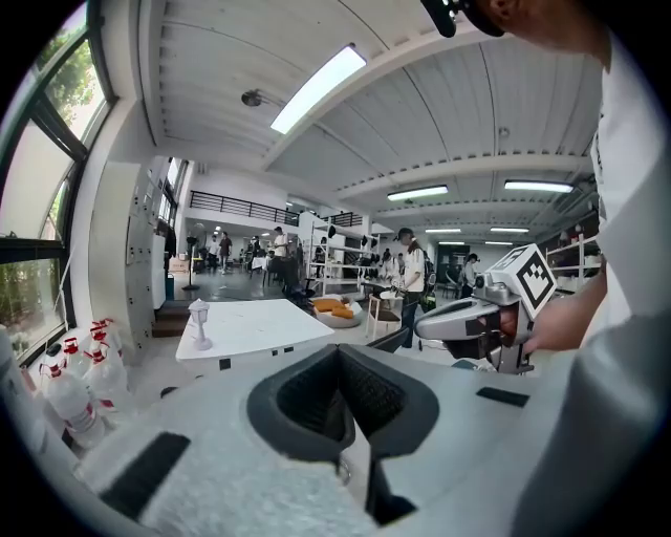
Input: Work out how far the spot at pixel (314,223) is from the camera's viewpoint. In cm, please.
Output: Its depth is about 342.9 centimeters.
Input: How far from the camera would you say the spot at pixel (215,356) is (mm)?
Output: It's 442 millimeters away.
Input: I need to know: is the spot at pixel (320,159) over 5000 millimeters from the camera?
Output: No.
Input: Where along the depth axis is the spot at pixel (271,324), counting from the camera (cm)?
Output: Roughly 78.7 centimeters.
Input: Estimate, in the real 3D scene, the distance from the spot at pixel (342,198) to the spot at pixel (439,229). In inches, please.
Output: Looks like 118.8 inches.
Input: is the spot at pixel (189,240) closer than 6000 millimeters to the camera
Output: Yes.
